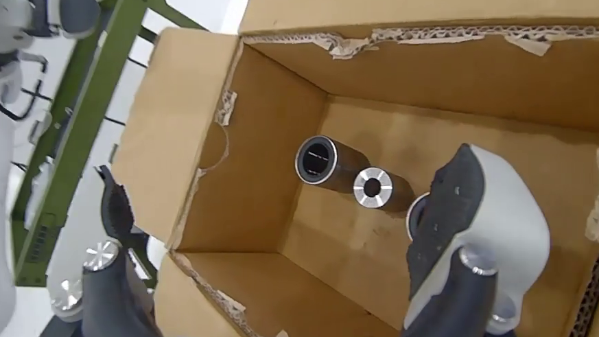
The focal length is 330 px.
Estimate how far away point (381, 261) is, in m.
0.332
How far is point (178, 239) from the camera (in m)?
0.322
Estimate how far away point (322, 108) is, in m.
0.425
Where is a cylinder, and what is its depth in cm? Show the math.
Location: (335, 165)
Edges: (321, 186), (340, 143)
Span in the image = √((340 − 321)² + (186 − 143)²) = 47 px
Real span ≈ 4.6 cm
Distance = focal length × real span / span in the image = 330 × 4.6 / 47 = 32.3 cm
